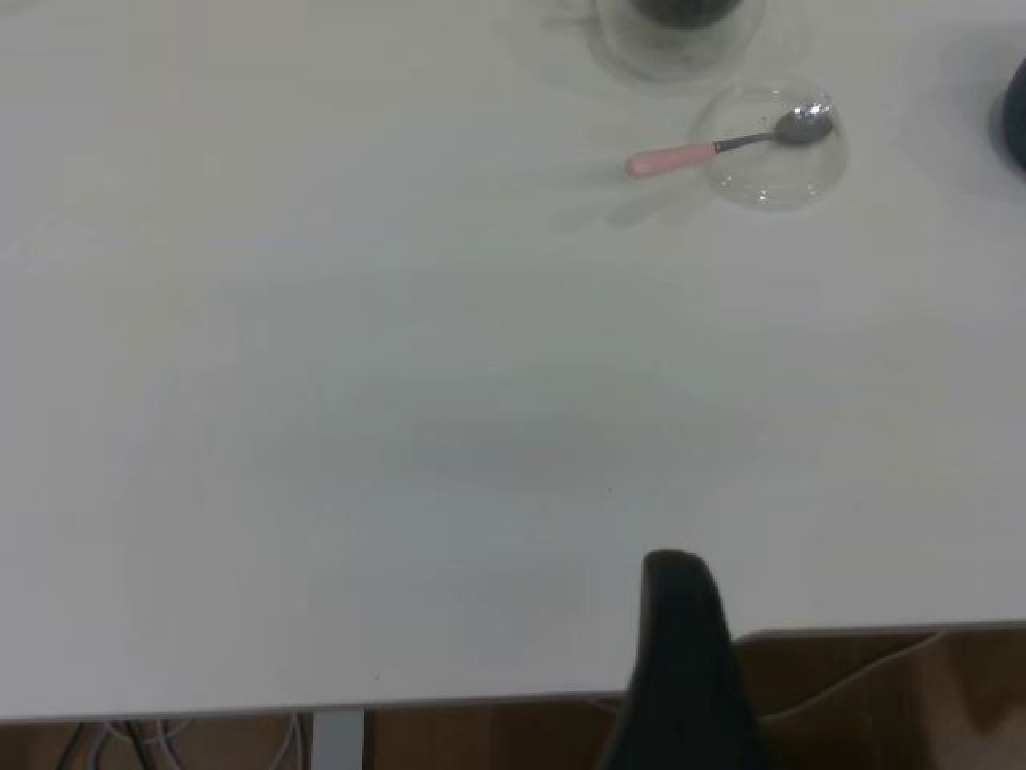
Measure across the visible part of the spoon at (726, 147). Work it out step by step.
Real size ≈ 12.7 cm
Opposite edges: (630, 175), (832, 118)
Apparent size = sqrt((832 - 630)^2 + (175 - 118)^2) = 210 px
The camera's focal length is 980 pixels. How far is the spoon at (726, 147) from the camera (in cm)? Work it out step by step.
Depth = focal length * real size / apparent size = 980 * 12.7 / 210 = 59.3 cm
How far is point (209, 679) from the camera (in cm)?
45.7
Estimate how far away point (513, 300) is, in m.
0.540
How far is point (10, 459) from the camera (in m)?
0.502
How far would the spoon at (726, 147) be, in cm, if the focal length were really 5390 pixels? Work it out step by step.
Depth = focal length * real size / apparent size = 5390 * 12.7 / 210 = 326.0 cm
